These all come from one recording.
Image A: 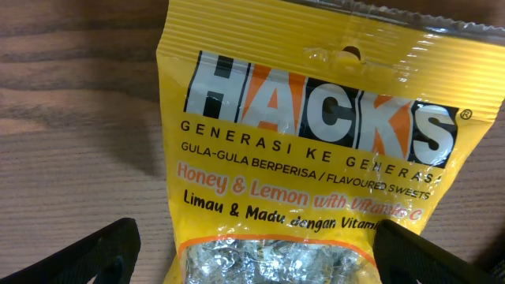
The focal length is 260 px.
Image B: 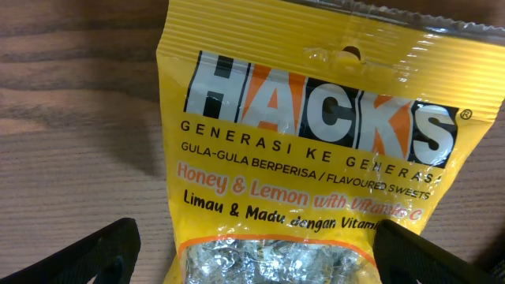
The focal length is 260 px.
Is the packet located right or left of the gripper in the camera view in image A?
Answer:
Right.
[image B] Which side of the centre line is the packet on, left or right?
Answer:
Right.
